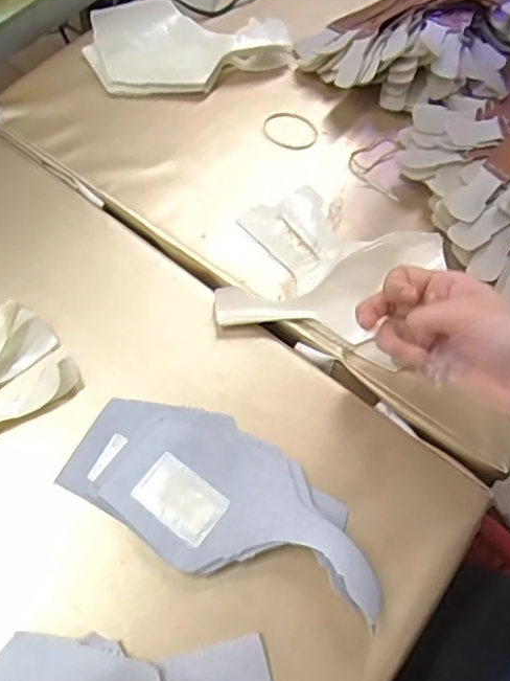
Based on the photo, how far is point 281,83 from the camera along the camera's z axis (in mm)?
570

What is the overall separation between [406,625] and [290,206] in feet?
1.046

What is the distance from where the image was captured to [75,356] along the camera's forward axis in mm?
431

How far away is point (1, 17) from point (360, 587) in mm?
554

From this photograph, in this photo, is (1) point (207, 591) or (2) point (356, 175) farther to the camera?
(2) point (356, 175)

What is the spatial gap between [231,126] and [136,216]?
0.419 feet

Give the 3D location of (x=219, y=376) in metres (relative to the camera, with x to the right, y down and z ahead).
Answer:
(-0.026, 0.026, 0.436)

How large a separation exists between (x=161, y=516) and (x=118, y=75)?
392 mm

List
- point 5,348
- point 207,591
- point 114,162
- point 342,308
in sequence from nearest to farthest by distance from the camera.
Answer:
1. point 207,591
2. point 5,348
3. point 342,308
4. point 114,162

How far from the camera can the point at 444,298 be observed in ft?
1.250

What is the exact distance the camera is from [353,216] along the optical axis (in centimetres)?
50.2

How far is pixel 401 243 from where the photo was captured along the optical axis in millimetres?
466

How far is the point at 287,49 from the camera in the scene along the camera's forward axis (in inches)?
22.32

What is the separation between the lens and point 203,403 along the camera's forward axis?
42.8cm

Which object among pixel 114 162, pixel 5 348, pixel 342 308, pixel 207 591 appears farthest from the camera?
pixel 114 162

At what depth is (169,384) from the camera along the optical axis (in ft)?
1.413

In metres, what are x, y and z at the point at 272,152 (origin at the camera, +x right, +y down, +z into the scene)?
(0.015, -0.167, 0.528)

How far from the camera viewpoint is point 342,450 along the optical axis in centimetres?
42.5

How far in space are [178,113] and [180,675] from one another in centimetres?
44.0

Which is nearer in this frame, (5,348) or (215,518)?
(215,518)

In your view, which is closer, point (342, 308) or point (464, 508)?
point (464, 508)

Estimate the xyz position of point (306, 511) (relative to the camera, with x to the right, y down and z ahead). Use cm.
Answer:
(3.3, 10.8, 38.2)

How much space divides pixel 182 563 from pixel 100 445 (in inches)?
3.82
